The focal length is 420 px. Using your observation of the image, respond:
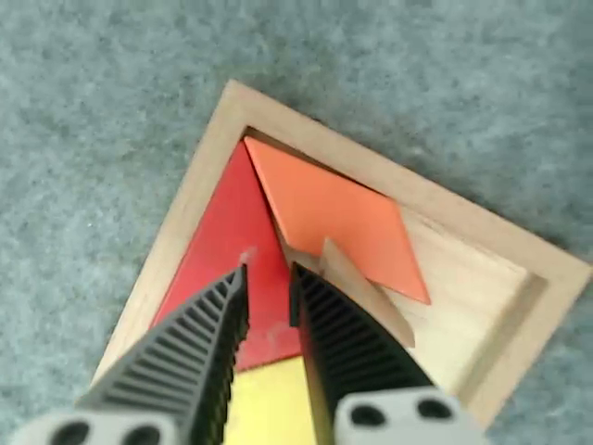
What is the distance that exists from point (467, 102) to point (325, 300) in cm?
7.5

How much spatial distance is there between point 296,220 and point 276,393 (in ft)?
0.188

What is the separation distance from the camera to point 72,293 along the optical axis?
0.150 m

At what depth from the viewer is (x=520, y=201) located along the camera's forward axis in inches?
5.20

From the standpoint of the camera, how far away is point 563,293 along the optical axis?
125mm

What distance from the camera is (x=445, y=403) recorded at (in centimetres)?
7.5

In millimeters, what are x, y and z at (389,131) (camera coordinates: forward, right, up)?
(132, 29, 29)

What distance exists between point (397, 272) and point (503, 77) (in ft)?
0.219

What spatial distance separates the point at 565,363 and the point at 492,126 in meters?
0.082

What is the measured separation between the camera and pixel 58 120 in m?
0.140

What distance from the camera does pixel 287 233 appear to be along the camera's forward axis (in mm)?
126

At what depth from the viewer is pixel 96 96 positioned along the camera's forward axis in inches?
5.42

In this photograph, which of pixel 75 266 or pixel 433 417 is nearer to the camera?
pixel 433 417

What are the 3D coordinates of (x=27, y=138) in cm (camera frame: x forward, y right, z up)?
(14.2, -9.1, 2.9)

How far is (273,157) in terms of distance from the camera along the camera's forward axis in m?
0.123

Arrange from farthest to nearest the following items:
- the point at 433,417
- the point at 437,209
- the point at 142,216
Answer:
1. the point at 142,216
2. the point at 437,209
3. the point at 433,417

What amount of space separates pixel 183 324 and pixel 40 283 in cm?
8.2

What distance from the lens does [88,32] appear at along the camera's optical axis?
13.4cm

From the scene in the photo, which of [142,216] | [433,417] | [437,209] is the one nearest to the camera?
[433,417]

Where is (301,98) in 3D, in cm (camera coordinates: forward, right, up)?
(13.2, 0.2, 3.9)

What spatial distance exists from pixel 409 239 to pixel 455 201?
1.9 centimetres
